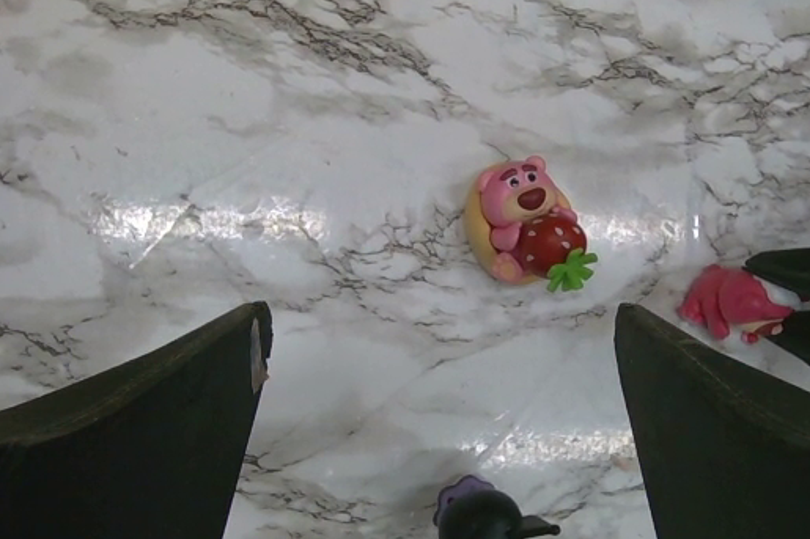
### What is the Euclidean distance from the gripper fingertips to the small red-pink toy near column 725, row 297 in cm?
21.4 cm.

